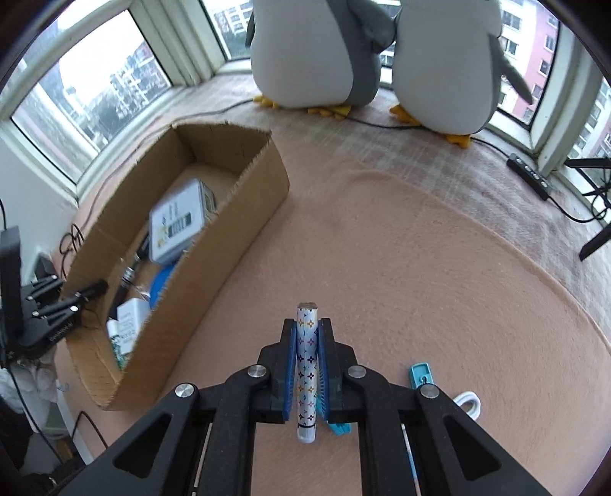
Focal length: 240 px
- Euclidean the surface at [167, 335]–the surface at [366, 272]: 15.4cm
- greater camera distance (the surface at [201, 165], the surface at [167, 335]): the surface at [201, 165]
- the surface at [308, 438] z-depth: 10.5cm
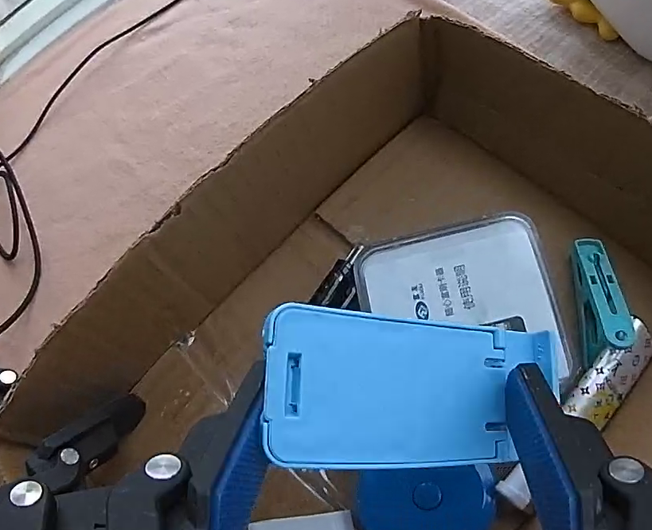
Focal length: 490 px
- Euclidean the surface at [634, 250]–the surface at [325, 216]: 14.1cm
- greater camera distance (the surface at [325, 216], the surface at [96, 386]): the surface at [325, 216]
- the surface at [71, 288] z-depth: 24.5cm
